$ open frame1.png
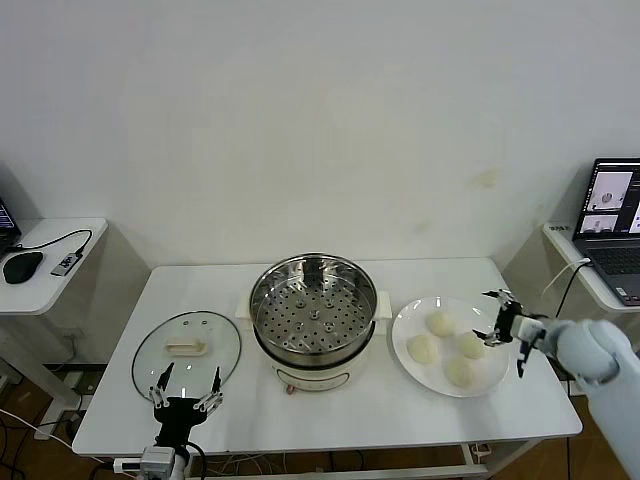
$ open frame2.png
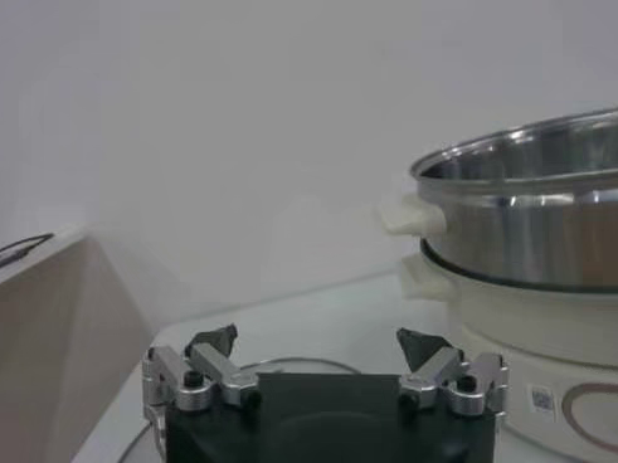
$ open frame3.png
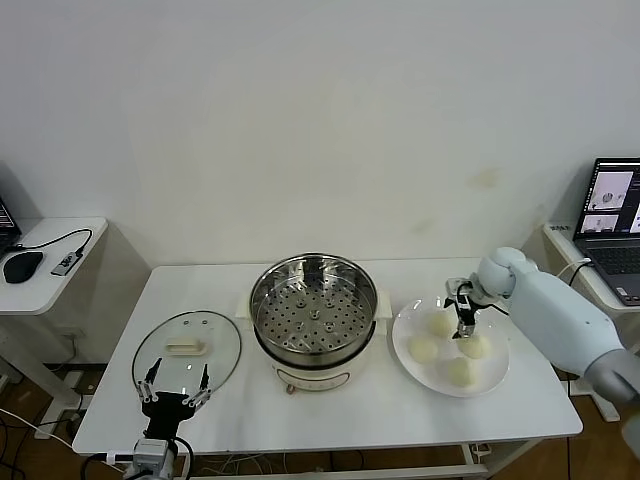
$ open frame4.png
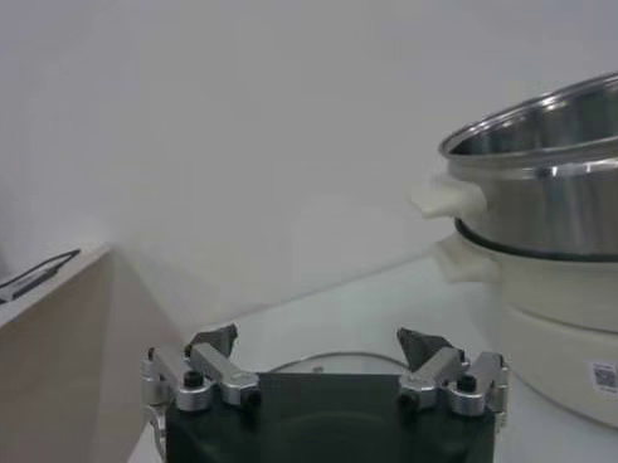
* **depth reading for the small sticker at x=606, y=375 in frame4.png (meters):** 0.287
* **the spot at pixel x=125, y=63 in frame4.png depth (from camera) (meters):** 0.633
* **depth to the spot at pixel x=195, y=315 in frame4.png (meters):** 0.745
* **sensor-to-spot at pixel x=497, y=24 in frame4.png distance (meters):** 0.615
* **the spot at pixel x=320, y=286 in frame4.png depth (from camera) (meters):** 0.723
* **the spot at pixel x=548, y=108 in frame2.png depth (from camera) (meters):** 0.658
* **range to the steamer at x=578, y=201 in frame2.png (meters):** 0.239
